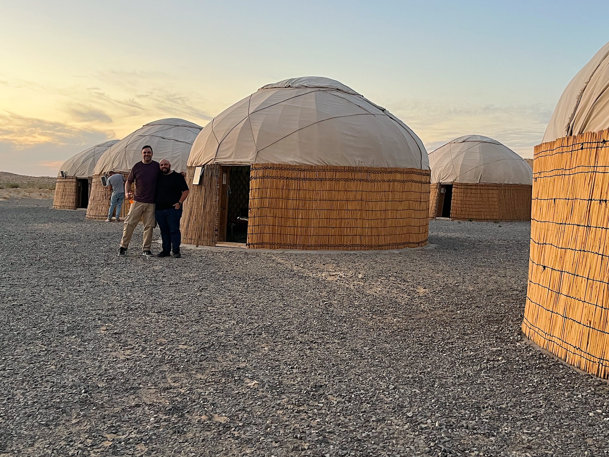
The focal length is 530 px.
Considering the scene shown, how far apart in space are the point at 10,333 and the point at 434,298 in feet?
11.3

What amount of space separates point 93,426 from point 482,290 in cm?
413

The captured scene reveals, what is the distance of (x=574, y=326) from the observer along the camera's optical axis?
302 centimetres

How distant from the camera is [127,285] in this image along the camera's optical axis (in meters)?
5.18

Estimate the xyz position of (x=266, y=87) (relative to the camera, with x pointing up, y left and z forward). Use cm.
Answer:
(259, 69, 973)

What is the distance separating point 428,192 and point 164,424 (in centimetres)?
776

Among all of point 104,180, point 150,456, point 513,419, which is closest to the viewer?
point 150,456

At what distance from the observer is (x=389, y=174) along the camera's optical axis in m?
8.40

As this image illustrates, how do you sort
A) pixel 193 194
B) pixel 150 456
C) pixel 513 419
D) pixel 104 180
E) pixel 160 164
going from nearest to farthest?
pixel 150 456 → pixel 513 419 → pixel 160 164 → pixel 193 194 → pixel 104 180

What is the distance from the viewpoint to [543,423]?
2299 millimetres

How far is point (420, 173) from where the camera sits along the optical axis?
29.7 ft

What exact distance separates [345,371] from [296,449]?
35.6 inches

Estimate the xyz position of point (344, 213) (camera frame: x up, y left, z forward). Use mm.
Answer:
(234, -621, 8125)

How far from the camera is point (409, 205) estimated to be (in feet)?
29.1

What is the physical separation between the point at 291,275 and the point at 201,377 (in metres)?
3.24

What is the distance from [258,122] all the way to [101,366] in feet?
19.9

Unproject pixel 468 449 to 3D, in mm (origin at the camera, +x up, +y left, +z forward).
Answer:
(-861, -640, 2059)

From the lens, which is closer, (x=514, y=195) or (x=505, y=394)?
(x=505, y=394)

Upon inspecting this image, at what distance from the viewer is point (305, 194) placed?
26.2 ft

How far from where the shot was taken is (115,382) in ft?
8.80

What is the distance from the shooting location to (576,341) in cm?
301

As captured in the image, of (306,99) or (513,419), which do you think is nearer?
(513,419)

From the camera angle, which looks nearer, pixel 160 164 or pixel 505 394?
pixel 505 394
